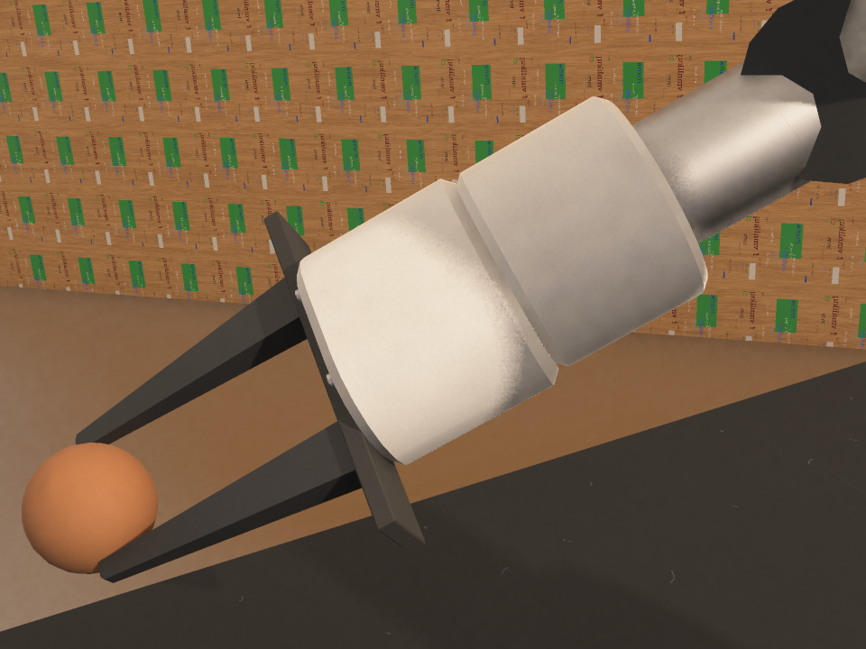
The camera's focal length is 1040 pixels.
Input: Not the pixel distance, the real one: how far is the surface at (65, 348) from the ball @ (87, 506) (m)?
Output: about 2.84 m
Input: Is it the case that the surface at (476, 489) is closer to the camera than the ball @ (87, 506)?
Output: no
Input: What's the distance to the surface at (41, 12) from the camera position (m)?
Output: about 3.18 m
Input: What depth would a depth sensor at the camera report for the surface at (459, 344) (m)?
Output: about 0.30 m
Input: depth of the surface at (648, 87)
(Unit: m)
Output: about 2.63 m
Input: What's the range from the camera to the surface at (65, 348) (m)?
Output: about 3.00 m
